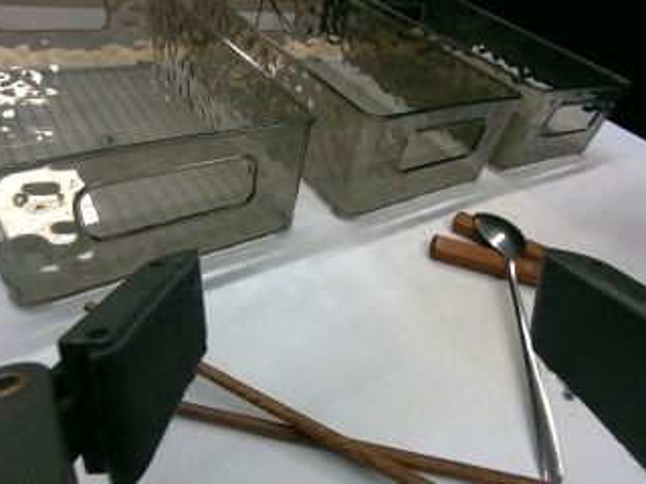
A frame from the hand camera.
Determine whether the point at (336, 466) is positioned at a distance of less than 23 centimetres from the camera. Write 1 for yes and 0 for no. 1
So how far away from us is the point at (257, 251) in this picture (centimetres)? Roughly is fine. 26 centimetres
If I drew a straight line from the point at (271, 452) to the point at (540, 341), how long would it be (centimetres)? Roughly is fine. 13 centimetres
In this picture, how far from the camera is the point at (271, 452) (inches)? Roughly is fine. 7 inches
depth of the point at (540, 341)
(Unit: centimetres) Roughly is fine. 9 centimetres
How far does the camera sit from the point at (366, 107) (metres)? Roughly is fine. 0.43 metres
